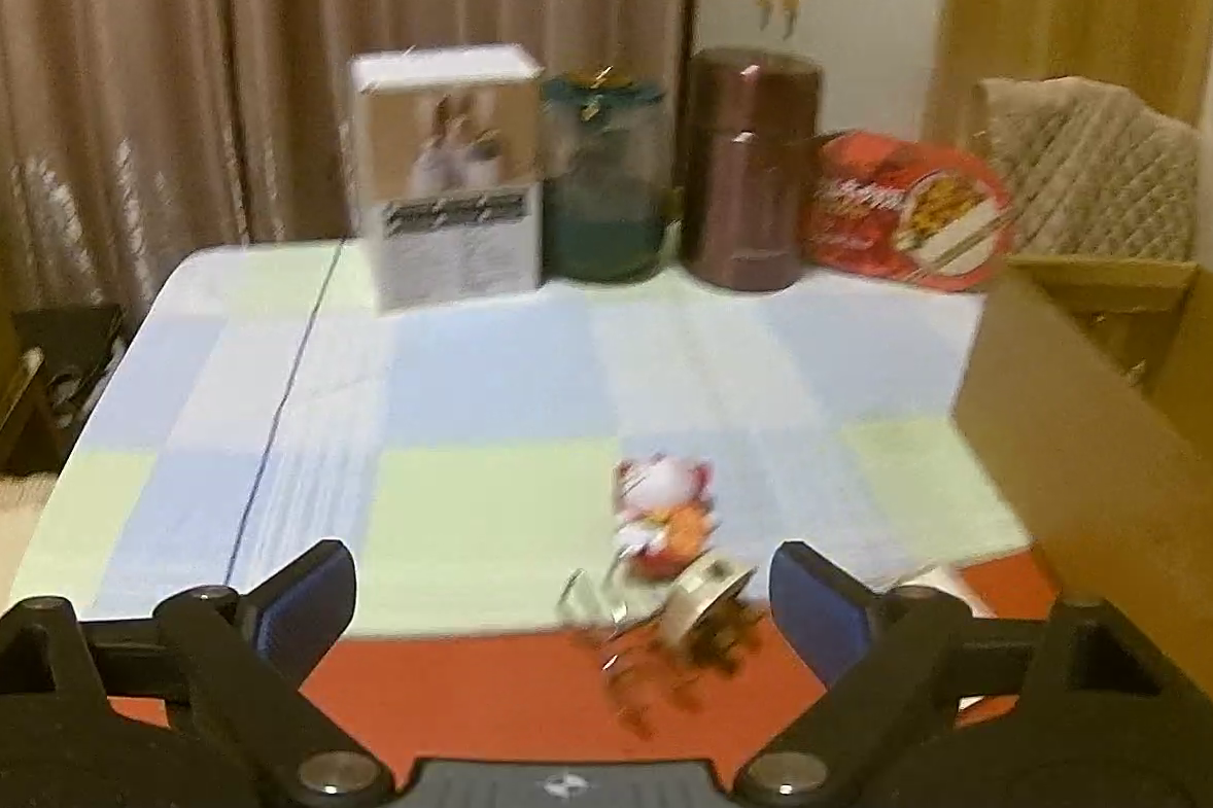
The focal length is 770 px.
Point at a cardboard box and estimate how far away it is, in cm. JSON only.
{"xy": [444, 183], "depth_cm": 55.3}
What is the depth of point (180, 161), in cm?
138.1
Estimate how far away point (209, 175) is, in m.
1.406
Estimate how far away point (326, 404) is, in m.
0.494
